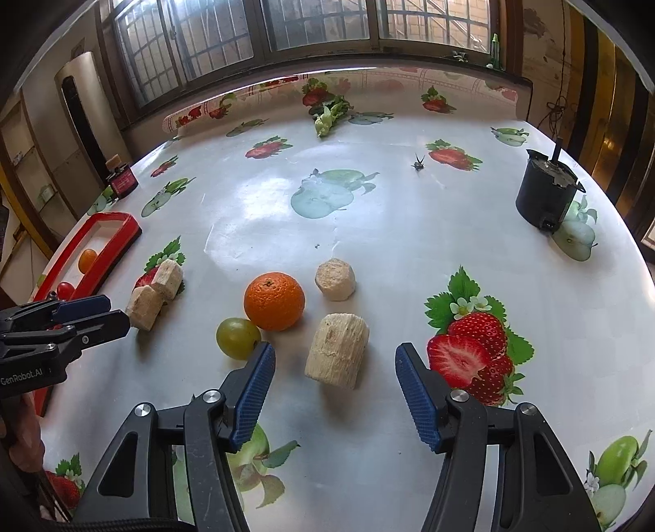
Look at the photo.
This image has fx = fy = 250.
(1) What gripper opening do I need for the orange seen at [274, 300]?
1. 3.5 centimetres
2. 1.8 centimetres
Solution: 1
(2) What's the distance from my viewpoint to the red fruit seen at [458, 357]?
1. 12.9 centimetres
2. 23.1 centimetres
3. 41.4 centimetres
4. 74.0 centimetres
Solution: 1
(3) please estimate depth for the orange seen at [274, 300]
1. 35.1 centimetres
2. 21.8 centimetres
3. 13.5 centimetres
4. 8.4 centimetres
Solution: 3
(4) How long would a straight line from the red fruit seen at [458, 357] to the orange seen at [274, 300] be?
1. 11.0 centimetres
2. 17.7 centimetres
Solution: 1
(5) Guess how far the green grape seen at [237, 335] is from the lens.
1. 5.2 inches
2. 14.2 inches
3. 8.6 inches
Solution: 1
